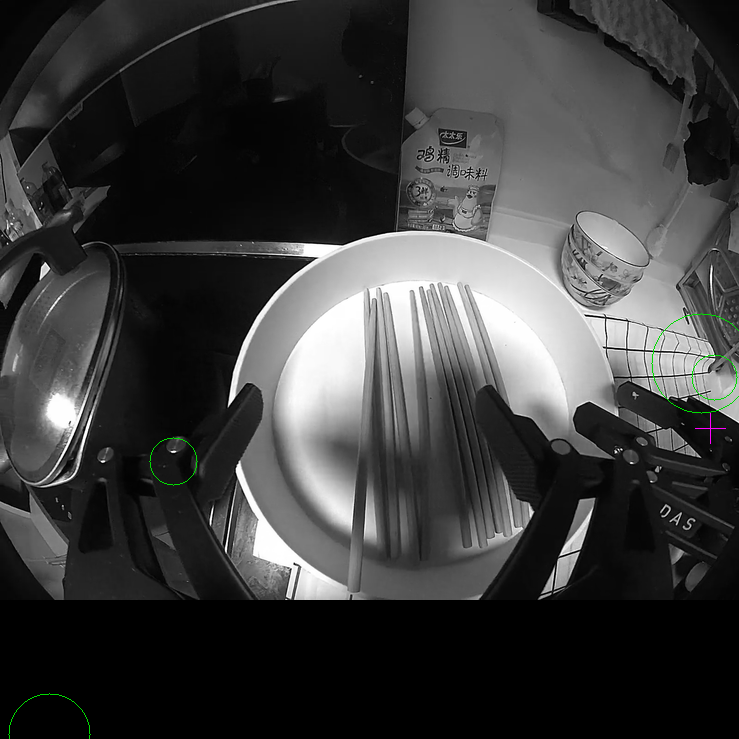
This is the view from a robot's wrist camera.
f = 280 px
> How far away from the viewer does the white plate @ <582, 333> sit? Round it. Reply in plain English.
It's about 20 cm away.
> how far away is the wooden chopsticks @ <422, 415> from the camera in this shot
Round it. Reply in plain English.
That's 21 cm.
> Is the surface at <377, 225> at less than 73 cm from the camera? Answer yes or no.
yes
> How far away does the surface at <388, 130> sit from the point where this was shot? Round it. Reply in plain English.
The camera is 22 cm from the surface at <388, 130>.
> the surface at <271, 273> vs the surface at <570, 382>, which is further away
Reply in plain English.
The surface at <271, 273> is the farther one.
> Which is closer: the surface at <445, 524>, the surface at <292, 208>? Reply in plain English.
The surface at <445, 524> sits closer.
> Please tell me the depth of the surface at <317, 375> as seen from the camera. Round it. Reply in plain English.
It's about 23 cm away.
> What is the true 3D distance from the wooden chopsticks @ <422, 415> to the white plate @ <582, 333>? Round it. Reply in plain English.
It's about 16 cm.
